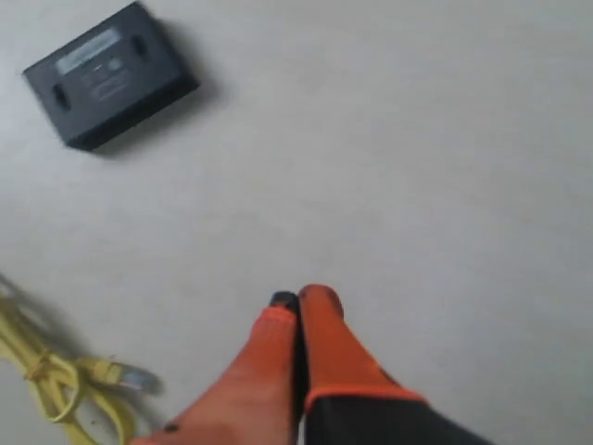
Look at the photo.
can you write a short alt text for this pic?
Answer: an orange and black gripper over a pale surface with a small black box and a coiled yellow cable.
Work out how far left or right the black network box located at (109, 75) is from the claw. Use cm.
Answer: left: 10.3 centimeters
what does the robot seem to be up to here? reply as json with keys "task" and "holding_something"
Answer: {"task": "possibly getting ready to pick something up from the table", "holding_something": false}
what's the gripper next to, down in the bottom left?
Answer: a bundled yellow cable
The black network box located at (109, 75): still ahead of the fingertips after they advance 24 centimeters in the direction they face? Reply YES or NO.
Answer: NO
